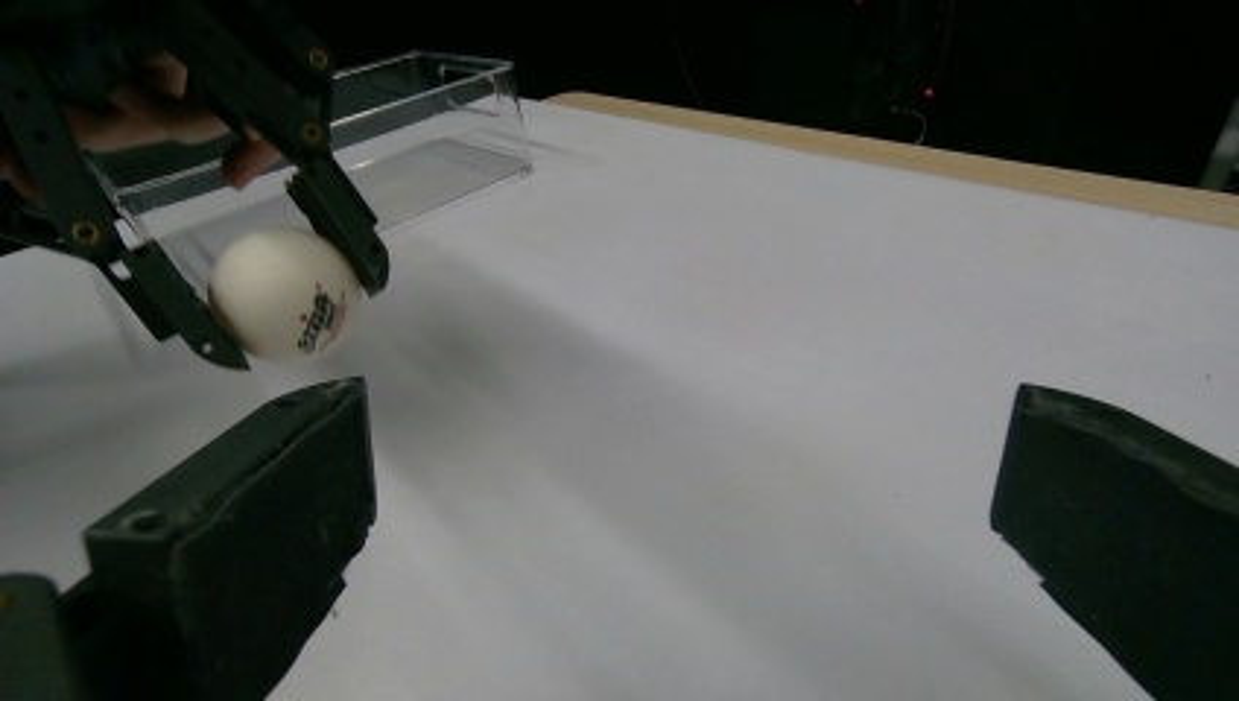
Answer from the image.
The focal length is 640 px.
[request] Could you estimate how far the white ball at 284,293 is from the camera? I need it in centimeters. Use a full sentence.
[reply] Looking through the camera, the white ball at 284,293 is about 17.3 centimeters away.
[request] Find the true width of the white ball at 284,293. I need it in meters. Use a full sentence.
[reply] The real width of the white ball at 284,293 is roughly 0.039 meters.
